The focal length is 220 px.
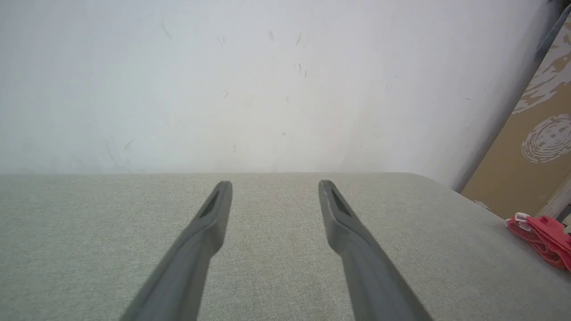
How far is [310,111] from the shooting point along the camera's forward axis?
1.867ft

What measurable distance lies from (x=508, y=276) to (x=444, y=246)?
90 millimetres

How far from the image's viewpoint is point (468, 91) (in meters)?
0.734

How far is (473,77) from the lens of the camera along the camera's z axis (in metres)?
0.713

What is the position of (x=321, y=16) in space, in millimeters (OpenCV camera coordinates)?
(83, -301, 475)

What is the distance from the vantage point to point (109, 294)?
17.8 cm

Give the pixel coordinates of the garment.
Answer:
(547, 236)

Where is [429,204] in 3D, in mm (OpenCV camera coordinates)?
(296, 102, 441)

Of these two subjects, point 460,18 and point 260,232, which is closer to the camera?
point 260,232

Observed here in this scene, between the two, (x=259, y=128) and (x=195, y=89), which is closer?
(x=195, y=89)

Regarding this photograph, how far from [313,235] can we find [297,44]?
0.400 metres

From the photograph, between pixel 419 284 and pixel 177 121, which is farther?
pixel 177 121

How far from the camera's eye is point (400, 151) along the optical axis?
75.8 centimetres

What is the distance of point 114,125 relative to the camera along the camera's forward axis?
0.440 m

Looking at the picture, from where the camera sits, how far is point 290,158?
61.6 centimetres

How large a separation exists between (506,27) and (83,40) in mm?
1115

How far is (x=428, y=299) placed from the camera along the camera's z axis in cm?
23.2

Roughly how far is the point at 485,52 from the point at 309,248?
34.04 inches
